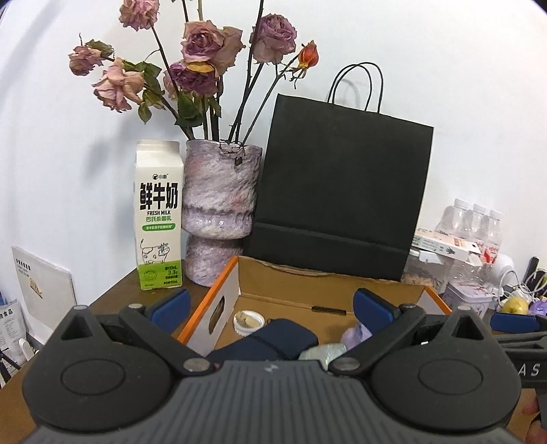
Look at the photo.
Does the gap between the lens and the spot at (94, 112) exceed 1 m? no
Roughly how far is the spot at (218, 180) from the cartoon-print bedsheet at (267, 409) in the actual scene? not visible
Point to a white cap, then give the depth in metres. (249, 321), 0.320 m
